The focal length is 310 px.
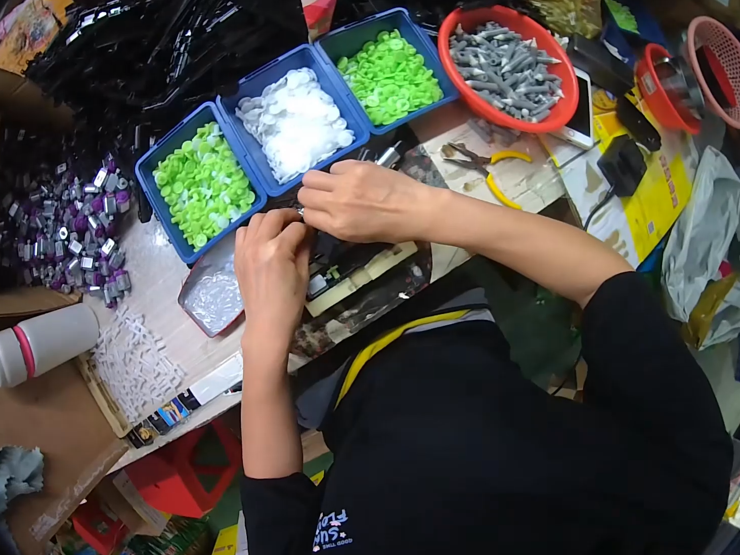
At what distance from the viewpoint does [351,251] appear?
0.32 meters

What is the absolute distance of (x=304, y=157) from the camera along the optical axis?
0.31m

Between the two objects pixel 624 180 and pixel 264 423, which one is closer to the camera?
pixel 264 423

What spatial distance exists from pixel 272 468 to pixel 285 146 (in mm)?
346

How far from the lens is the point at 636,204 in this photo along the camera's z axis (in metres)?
0.36

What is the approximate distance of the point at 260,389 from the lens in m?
0.27

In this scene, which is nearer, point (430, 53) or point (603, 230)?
point (430, 53)

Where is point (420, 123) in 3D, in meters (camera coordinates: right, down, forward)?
(0.058, -0.186, 0.339)

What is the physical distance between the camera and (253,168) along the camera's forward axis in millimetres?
292

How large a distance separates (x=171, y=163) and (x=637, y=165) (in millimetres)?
626

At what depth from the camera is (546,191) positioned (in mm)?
361

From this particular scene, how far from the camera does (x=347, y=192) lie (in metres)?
0.25

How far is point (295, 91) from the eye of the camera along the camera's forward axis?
291 mm

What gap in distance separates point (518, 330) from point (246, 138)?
0.97 m

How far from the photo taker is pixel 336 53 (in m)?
0.30

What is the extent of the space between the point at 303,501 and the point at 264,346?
6.40 inches

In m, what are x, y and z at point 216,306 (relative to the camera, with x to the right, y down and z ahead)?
(-0.189, 0.035, 0.345)

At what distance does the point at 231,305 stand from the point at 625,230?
58.6 centimetres

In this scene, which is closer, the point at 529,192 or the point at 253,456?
the point at 253,456

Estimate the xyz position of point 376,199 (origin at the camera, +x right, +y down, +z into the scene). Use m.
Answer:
(0.005, -0.064, 0.251)

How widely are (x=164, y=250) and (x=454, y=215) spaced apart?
34.5 centimetres
